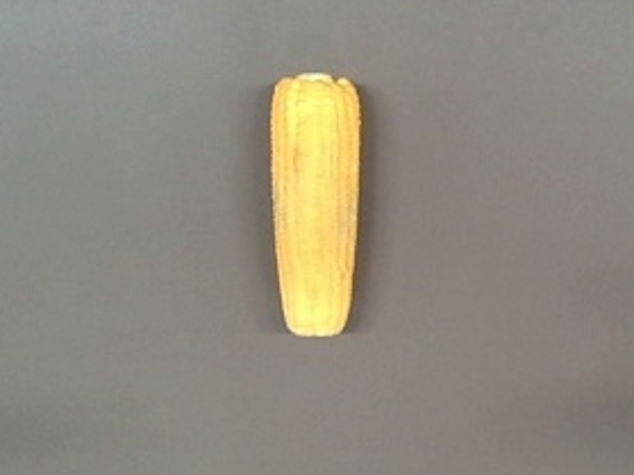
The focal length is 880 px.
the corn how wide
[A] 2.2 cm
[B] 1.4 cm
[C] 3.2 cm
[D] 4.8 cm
D
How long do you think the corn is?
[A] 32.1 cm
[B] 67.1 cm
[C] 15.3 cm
C
